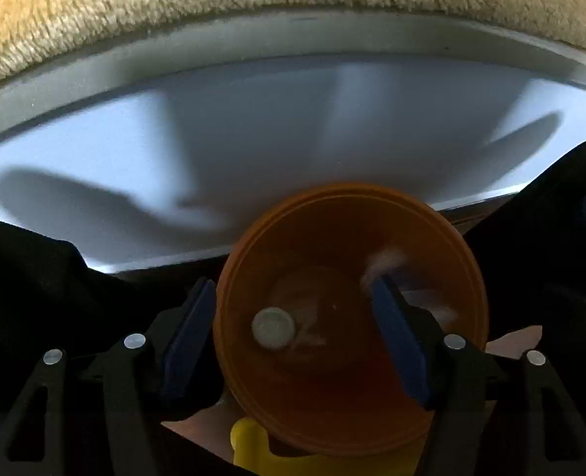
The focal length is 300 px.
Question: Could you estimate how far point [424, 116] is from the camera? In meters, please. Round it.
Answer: Roughly 0.18 meters

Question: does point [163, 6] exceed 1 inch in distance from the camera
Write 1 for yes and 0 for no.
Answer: 1

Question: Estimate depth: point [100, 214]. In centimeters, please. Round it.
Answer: Roughly 22 centimeters

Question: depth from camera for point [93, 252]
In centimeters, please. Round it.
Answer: Roughly 31 centimeters

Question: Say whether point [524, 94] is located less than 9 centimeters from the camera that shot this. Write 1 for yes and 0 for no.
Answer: 0

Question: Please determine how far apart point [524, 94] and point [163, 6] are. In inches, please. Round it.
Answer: Roughly 9 inches

